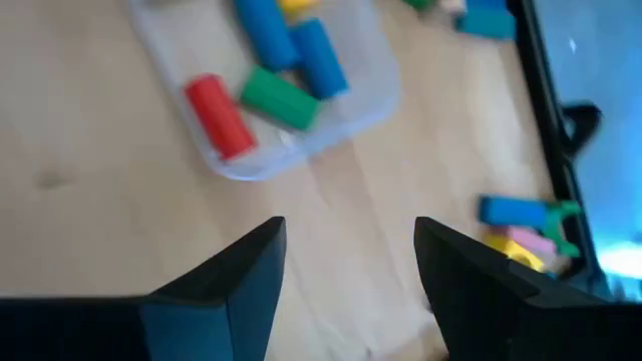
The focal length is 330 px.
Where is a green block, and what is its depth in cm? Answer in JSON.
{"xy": [271, 95], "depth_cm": 24.9}
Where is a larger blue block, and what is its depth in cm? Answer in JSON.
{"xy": [284, 51], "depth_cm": 25.3}
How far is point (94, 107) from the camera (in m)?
0.237
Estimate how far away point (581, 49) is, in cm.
42.4
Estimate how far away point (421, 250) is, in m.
0.101
